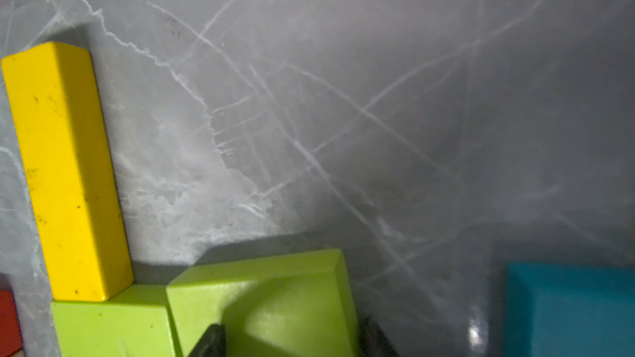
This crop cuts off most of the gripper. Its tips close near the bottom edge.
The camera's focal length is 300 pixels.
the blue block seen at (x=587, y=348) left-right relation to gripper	right
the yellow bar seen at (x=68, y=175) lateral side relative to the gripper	left
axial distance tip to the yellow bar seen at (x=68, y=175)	2.9 cm
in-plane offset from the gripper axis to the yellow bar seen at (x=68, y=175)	left by 7.5 cm, up by 4.1 cm
